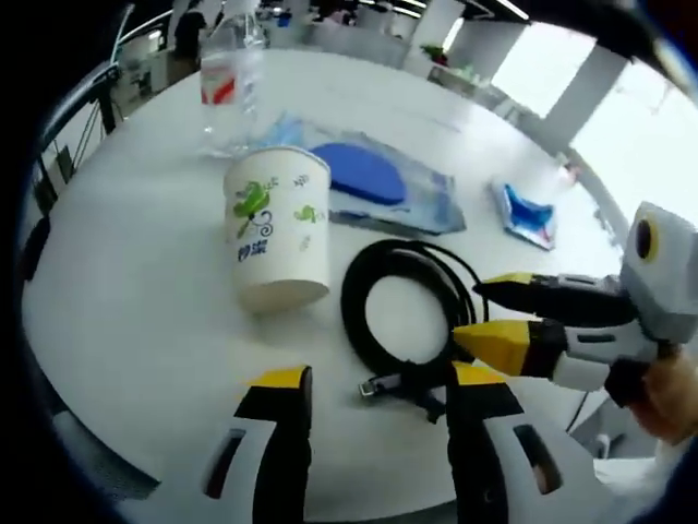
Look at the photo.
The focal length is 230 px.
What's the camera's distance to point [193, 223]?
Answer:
14.4 centimeters
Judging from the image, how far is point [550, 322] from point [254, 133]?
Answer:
33.4 centimeters
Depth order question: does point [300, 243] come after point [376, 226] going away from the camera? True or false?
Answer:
false
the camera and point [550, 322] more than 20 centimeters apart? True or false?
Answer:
false
